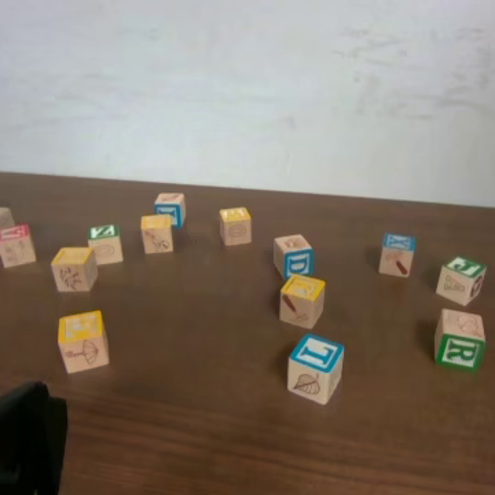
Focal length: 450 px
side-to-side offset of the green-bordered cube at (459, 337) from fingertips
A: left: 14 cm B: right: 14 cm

B: right: 14 cm

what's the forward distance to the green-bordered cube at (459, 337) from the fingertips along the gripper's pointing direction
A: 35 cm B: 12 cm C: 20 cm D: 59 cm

C: 20 cm

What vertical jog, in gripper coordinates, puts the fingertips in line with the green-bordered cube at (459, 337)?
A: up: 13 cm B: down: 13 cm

B: down: 13 cm

